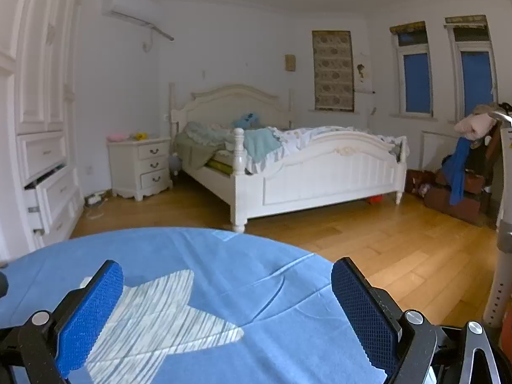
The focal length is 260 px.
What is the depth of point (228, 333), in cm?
22.7
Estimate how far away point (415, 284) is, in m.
1.039
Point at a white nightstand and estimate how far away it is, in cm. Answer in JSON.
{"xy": [139, 164], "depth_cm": 255.7}
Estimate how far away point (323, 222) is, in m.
1.919
